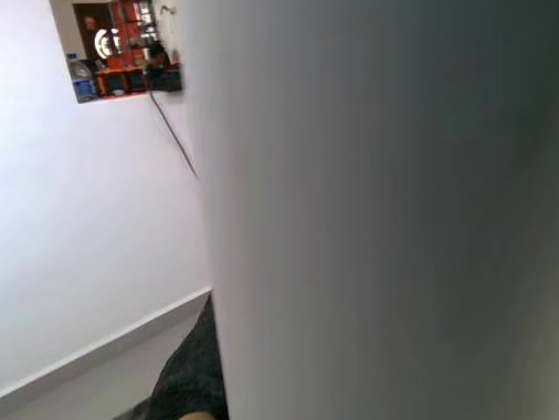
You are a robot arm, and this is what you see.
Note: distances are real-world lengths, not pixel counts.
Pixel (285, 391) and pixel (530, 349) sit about three centimetres from each other.
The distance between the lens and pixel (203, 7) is five centimetres.
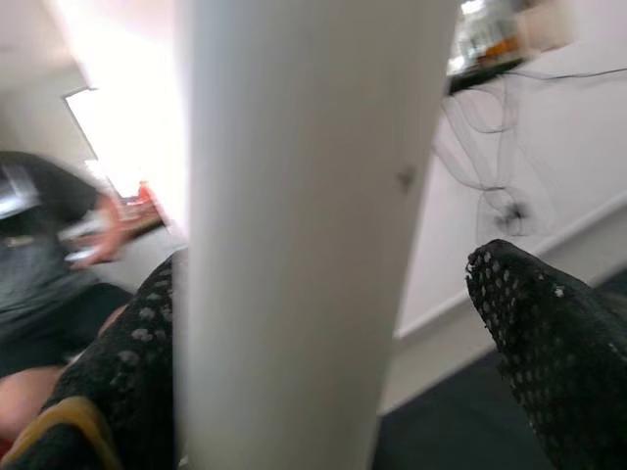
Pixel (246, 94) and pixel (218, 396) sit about four centimetres from each other.
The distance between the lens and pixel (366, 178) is six centimetres.
